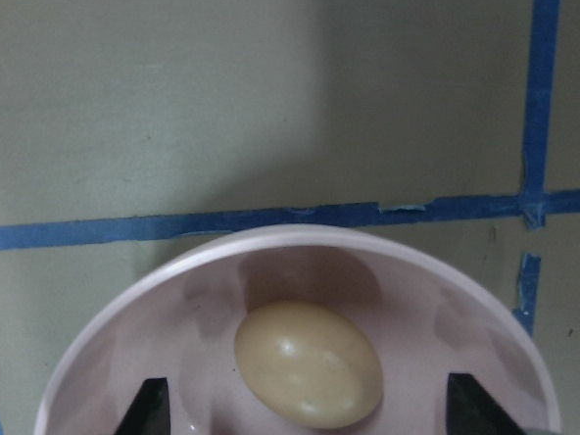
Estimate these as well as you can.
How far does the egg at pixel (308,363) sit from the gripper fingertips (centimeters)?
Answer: 1.0 centimeters
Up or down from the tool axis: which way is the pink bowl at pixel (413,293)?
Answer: Up
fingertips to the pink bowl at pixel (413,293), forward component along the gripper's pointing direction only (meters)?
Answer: 0.013 meters
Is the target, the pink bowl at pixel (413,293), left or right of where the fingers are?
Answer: Right
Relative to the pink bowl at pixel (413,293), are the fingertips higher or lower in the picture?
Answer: Lower
